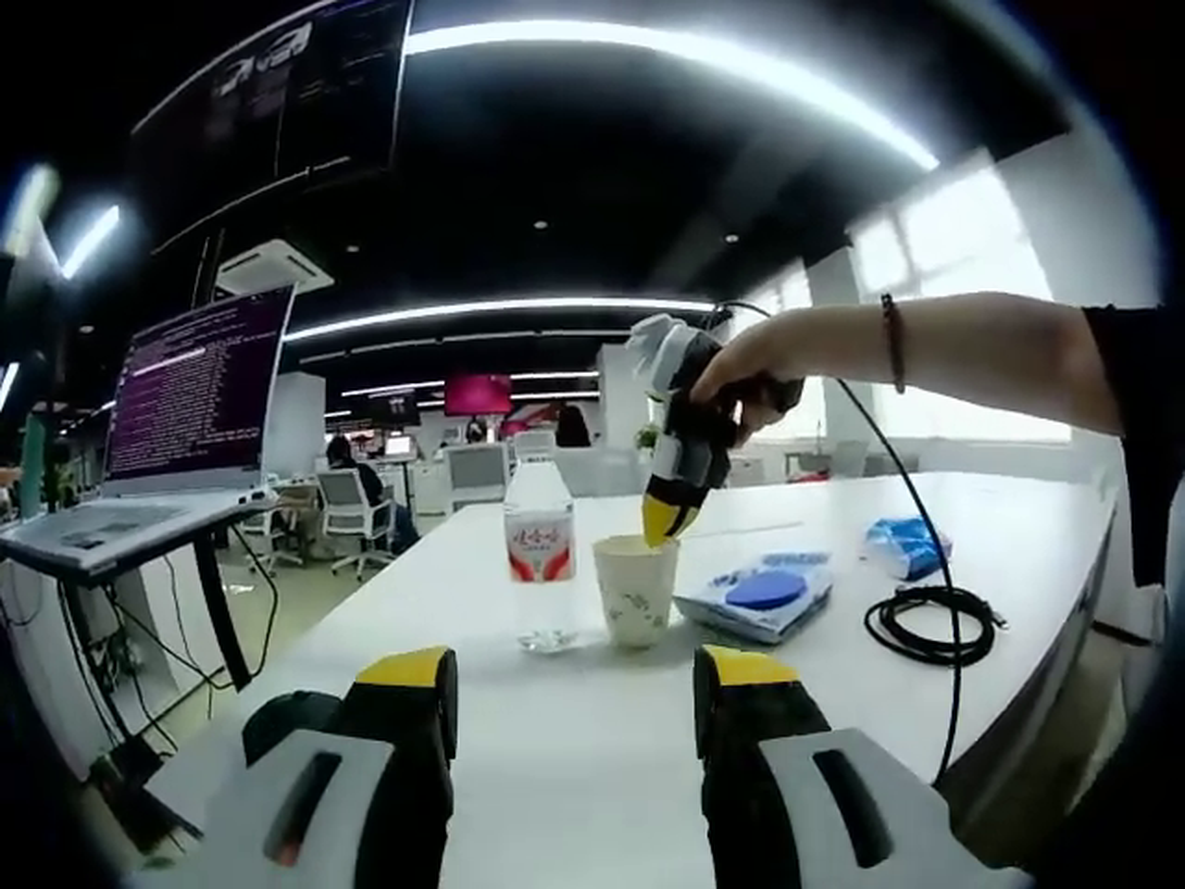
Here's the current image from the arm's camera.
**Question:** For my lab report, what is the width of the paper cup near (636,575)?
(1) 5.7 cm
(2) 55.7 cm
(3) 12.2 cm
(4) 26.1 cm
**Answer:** 1

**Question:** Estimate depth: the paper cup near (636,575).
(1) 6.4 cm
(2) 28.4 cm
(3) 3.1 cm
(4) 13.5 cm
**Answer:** 2

